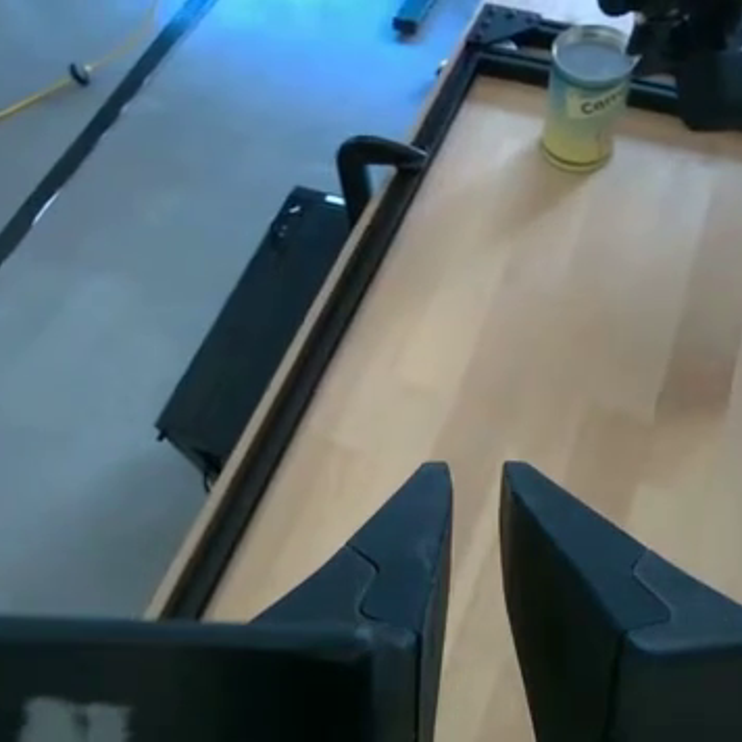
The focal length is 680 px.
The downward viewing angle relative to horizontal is 61°.
